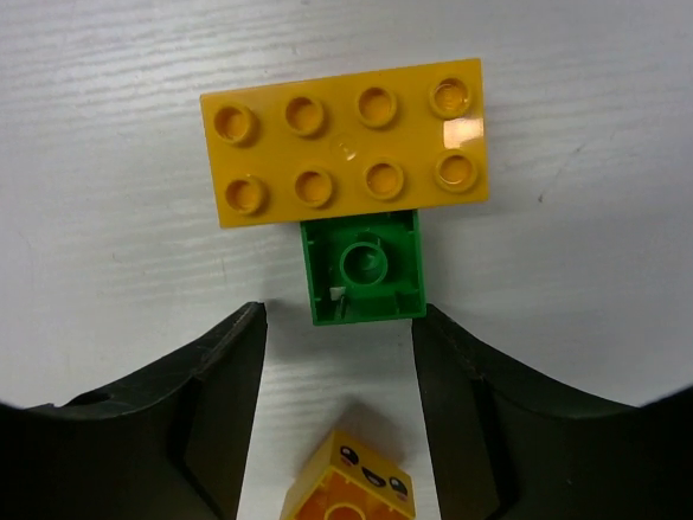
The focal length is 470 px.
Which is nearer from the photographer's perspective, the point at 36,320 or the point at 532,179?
the point at 532,179

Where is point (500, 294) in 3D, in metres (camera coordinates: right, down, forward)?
(0.048, 0.011, 0.148)

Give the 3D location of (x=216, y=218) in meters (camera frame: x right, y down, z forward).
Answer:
(-0.042, -0.013, 0.148)

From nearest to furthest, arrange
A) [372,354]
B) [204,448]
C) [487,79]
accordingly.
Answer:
[204,448] → [487,79] → [372,354]

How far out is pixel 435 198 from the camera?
0.105 meters

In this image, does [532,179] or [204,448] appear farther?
[532,179]

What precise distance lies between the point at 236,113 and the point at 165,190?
0.055m

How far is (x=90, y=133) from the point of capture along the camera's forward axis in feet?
0.474

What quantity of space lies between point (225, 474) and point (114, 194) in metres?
0.095

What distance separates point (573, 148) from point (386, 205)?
0.068 metres

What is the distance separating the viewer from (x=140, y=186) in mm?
147

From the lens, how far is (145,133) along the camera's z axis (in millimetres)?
143

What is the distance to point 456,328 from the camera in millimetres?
118

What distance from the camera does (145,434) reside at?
63 mm

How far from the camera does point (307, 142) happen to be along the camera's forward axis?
10.5 centimetres

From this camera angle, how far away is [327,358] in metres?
0.156

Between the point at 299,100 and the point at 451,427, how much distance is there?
7.7 centimetres

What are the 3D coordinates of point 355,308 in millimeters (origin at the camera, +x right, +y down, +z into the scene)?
(3, 13, 129)

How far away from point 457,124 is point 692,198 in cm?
8.7

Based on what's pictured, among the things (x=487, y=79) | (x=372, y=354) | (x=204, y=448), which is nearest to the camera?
(x=204, y=448)

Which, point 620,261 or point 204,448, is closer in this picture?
point 204,448

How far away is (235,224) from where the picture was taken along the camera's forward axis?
0.111 meters

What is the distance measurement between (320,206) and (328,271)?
0.029 metres
